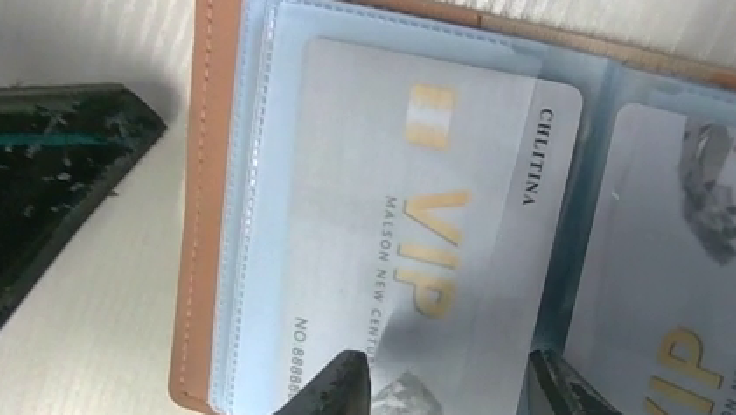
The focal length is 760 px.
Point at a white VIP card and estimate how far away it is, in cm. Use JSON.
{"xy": [434, 137], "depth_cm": 13.8}
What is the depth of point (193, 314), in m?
0.175
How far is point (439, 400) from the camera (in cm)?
15.3
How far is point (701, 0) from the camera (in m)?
0.130
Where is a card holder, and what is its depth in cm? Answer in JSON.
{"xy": [275, 9], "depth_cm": 14.3}
